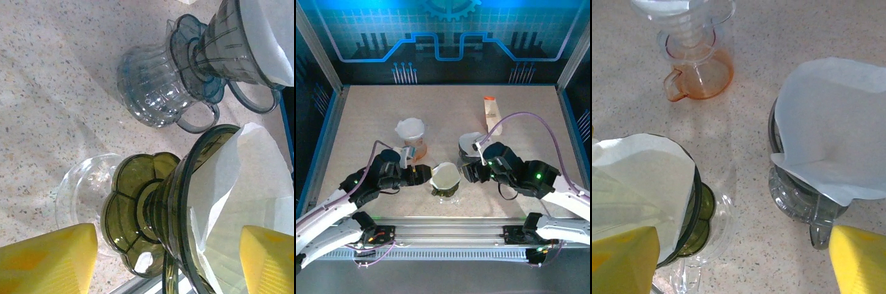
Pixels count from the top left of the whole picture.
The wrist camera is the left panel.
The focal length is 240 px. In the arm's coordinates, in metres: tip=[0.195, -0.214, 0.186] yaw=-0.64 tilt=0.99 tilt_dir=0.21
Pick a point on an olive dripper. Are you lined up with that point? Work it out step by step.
Olive dripper: at (152, 217)
Going straight down, the gripper lands at: (31, 214)
Error right in the image ≈ 0.038 m
Error up in the image ≈ 0.003 m
Image right, in the arm's axes = (cos(yaw), sin(yaw)) = (cos(-0.64), sin(-0.64)) = (0.802, -0.597)
Image up, in the arm's axes = (-sin(yaw), cos(yaw)) = (0.597, 0.802)
Move = error right × image right + error up × image up = 0.038 × (0.802, -0.597) + 0.003 × (0.597, 0.802) = (0.032, -0.020) m
Target = tip + move = (0.195, -0.214) + (0.032, -0.020) = (0.227, -0.234) m
Distance to move = √(0.032² + (-0.020)²) = 0.038 m
Lined up (within 0.02 m)? 0.038 ≥ 0.02, so no
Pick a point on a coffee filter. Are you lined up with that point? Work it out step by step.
Coffee filter: at (245, 193)
Going straight down, the gripper lands at: (31, 214)
Error right in the image ≈ 0.093 m
Error up in the image ≈ 0.018 m
Image right, in the arm's axes = (cos(yaw), sin(yaw)) = (cos(-0.64), sin(-0.64)) = (0.802, -0.597)
Image up, in the arm's axes = (-sin(yaw), cos(yaw)) = (0.597, 0.802)
Move = error right × image right + error up × image up = 0.093 × (0.802, -0.597) + 0.018 × (0.597, 0.802) = (0.085, -0.041) m
Target = tip + move = (0.195, -0.214) + (0.085, -0.041) = (0.280, -0.255) m
Distance to move = √(0.085² + (-0.041)²) = 0.094 m
Lined up (within 0.02 m)? 0.094 ≥ 0.02, so no
